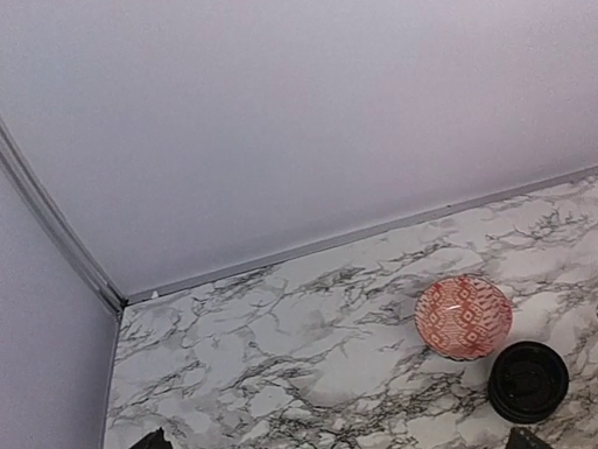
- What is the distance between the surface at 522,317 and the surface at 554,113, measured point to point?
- The real-world distance between the surface at 522,317 and the surface at 554,113 is approximately 37.3 centimetres.
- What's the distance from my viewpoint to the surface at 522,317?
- Seen from the camera, the surface at 522,317 lies at a depth of 44.8 centimetres.
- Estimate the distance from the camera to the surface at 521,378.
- From the lens, the surface at 521,378 is about 36.0 centimetres away.
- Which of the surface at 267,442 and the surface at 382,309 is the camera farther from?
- Looking at the surface at 267,442 and the surface at 382,309, the one further back is the surface at 382,309.
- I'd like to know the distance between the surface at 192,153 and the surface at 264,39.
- The real-world distance between the surface at 192,153 and the surface at 264,39 is approximately 19.3 centimetres.
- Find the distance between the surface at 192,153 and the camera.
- Relative to the camera, the surface at 192,153 sits at a depth of 56.0 centimetres.
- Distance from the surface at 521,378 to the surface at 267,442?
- The segment joining the surface at 267,442 and the surface at 521,378 has a length of 30.5 centimetres.
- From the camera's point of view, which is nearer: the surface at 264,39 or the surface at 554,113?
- When the surface at 264,39 and the surface at 554,113 are compared by distance to the camera, the closer is the surface at 264,39.
